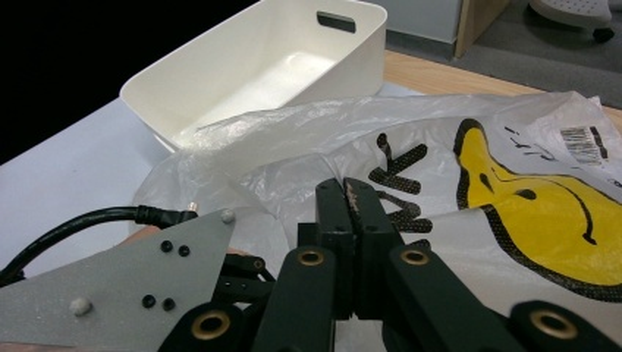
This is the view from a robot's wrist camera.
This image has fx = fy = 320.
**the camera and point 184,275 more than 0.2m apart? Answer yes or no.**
No.

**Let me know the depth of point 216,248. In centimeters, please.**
I'd say 13.9cm.

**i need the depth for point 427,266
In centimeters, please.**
Maybe 6.4cm.

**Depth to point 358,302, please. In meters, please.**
Point 358,302 sits about 0.077m away.

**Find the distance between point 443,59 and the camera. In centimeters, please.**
145.9cm from the camera.

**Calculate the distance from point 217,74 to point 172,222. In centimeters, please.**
Roughly 34.1cm.

